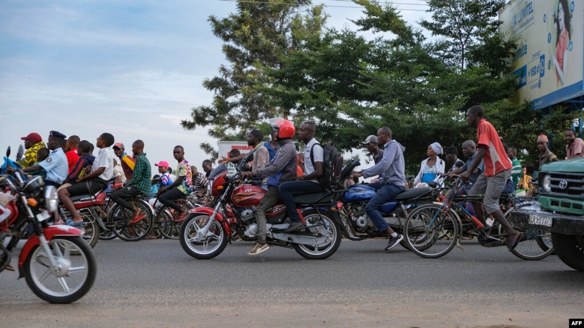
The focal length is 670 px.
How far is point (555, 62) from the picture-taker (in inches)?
832

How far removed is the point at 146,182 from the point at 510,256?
6430mm

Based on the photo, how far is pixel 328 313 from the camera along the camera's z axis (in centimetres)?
576

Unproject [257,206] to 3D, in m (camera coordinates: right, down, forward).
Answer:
(-0.47, 0.58, 9.10)

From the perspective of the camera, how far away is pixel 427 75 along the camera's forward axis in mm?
26578

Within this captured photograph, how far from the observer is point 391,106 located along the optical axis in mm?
24953

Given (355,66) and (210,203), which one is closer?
(210,203)

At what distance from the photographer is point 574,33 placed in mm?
19266

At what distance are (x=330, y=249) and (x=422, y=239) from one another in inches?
54.3

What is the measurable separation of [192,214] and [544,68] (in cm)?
1689

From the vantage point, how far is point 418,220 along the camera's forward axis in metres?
9.52

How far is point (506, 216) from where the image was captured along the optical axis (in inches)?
361

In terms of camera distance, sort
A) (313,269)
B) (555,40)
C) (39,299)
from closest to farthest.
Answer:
(39,299) < (313,269) < (555,40)

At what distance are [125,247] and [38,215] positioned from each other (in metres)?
5.32

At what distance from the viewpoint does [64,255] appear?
232 inches

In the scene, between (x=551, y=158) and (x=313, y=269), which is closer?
(x=313, y=269)

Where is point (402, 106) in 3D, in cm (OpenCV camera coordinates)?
(427, -224, 2586)

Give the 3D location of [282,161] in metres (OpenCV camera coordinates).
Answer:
(-0.13, -0.04, 9.23)

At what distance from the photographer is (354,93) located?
2884cm

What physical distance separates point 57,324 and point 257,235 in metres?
3.99

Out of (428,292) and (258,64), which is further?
(258,64)

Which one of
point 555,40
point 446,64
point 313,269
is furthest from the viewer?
point 446,64

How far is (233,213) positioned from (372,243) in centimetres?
358
